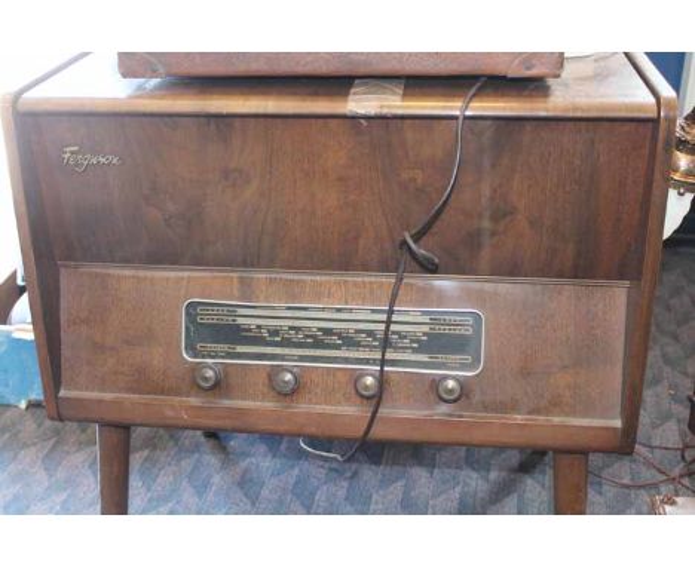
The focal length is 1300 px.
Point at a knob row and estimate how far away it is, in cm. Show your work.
Location: (291, 382)
Endpoints: (193, 376), (461, 391)
Apparent size = √((461 − 193)² + (391 − 376)²) = 268 px
True size ≈ 35.2 cm
Distance from the camera = focal length × true size ÷ apparent size = 1300 × 35.2 ÷ 268 = 170.7 cm
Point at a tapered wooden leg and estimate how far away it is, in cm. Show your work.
Location: (113, 468)
Endpoints: (113, 426), (115, 512)
Apparent size = √((115 − 113)² + (512 − 426)²) = 86 px
True size ≈ 12.3 cm
Distance from the camera = focal length × true size ÷ apparent size = 1300 × 12.3 ÷ 86 = 185.9 cm
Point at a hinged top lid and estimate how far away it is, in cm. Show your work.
Location: (348, 94)
Endpoints: (18, 103), (651, 94)
Apparent size = √((651 − 18)² + (103 − 94)²) = 633 px
True size ≈ 77.8 cm
Distance from the camera = focal length × true size ÷ apparent size = 1300 × 77.8 ÷ 633 = 159.8 cm
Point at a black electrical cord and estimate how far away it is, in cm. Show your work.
Location: (398, 279)
Endpoints: (339, 460), (481, 77)
Apparent size = √((481 − 339)² + (460 − 77)²) = 408 px
True size ≈ 51.6 cm
Distance from the camera = focal length × true size ÷ apparent size = 1300 × 51.6 ÷ 408 = 164.4 cm
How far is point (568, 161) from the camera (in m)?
1.571
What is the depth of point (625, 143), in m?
1.553
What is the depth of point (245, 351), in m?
1.726
